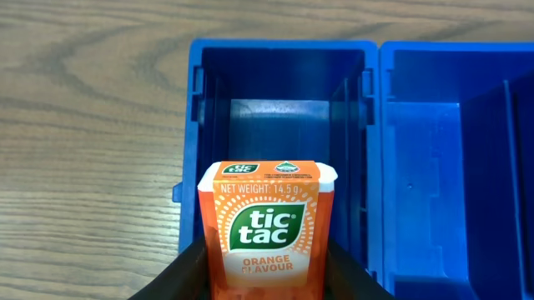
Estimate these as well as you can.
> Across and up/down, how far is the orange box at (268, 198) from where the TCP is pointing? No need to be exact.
0 cm right, 3 cm up
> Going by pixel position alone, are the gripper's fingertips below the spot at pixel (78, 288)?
no
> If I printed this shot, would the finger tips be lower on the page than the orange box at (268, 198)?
yes
